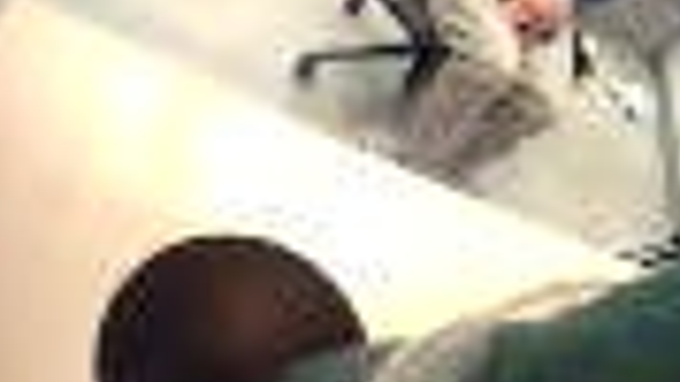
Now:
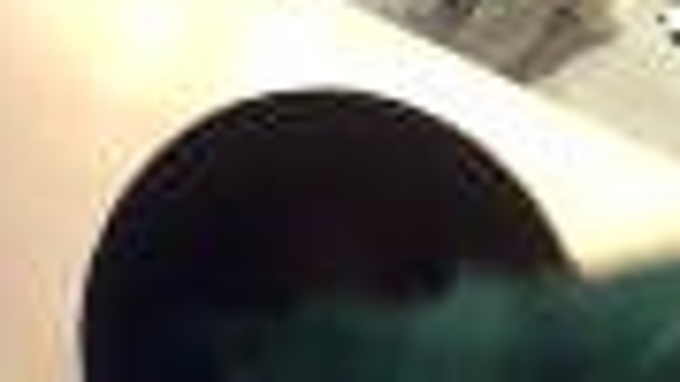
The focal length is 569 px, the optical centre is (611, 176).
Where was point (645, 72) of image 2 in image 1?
[600, 144]
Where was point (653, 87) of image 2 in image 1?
[606, 159]
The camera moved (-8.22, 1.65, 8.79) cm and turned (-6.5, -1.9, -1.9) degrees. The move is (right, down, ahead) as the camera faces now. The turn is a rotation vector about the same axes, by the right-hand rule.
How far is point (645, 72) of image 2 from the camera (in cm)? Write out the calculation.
In image 1: (600, 144)
Lens distortion: small
Without the rotation = (600, 144) rotated by (6.5, 1.9, 1.9) degrees = (621, 79)
Disparity in x = 621 - 645 = -24 px
Pixels from centre = 621 - 611 = 10 px
Depth = (focal length * move right - pixels from centre * move ahead) / disparity = (569 * (-8.22) - 10 * 8.79) / (-24) = (-4677.18 - 87.9) / (-24) = -4765.08 / (-24) = 198.5 cm
